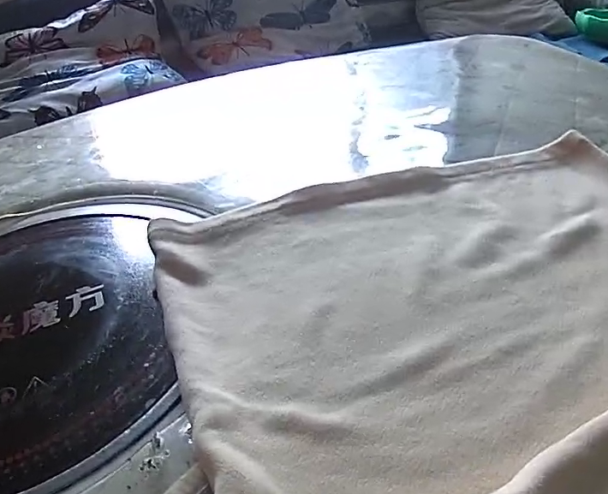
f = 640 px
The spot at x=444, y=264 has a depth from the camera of 29.3 cm.
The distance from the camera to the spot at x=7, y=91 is 166.6 cm.
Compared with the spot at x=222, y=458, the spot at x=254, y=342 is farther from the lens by 6.6 cm.
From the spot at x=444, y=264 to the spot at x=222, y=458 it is 14.9 cm.
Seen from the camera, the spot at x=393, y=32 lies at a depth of 224.1 cm.
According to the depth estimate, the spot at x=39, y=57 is 173.4 cm from the camera.
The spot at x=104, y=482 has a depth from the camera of 21.0 cm.
